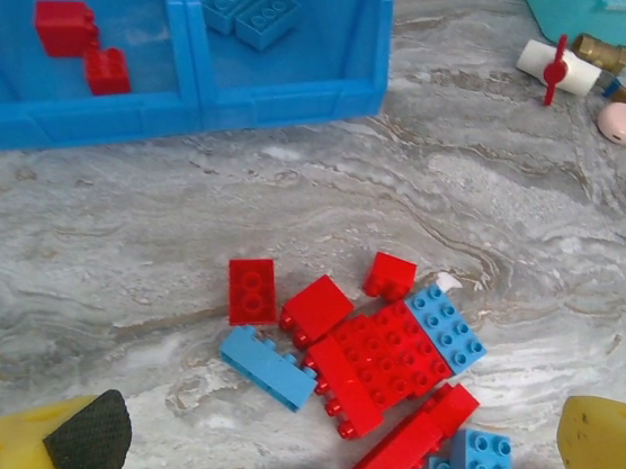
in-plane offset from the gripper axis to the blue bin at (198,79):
Left by 10.1 centimeters, up by 4.9 centimeters
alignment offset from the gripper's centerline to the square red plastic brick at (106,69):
Left by 19.4 centimeters, up by 5.4 centimeters
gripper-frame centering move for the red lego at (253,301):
Left by 5.8 centimeters, down by 8.8 centimeters
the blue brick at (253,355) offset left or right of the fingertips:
Left by 5.3 centimeters
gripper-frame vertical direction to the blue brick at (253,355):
Down
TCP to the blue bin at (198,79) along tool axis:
27.1 centimeters
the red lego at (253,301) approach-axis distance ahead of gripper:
19.0 centimeters
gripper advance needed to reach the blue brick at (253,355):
15.4 centimeters
